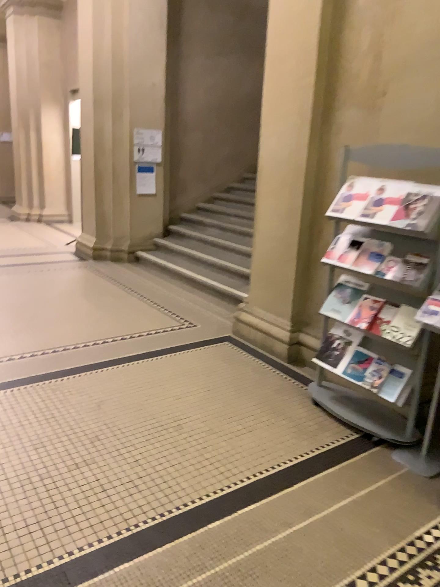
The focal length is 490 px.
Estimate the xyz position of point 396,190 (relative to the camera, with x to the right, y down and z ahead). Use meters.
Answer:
(0.94, -0.51, 2.59)

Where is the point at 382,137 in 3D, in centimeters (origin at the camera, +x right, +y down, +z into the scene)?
(99, -91, 296)

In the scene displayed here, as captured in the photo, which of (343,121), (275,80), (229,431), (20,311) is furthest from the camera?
(20,311)

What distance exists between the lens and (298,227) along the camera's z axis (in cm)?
362

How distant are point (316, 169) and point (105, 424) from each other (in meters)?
2.22

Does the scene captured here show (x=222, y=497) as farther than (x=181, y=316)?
No

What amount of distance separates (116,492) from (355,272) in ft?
5.72

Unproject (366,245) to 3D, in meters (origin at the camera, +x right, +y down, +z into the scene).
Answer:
(0.86, -0.24, 2.85)

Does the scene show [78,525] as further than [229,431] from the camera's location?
No

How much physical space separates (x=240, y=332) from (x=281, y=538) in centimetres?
229

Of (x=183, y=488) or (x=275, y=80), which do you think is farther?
(x=275, y=80)

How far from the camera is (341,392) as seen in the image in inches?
122

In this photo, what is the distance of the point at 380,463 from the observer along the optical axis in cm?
252

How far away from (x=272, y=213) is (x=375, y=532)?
239 cm

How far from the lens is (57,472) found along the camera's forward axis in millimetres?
2303

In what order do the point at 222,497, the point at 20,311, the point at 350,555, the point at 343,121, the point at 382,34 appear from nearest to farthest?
the point at 350,555
the point at 222,497
the point at 382,34
the point at 343,121
the point at 20,311

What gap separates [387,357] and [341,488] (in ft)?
2.73

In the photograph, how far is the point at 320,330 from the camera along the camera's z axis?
341 centimetres

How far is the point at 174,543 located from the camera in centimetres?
194

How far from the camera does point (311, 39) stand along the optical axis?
10.8 ft

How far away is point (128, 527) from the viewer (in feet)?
6.59

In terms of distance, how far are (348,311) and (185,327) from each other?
1815mm

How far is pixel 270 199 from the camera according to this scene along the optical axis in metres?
3.81
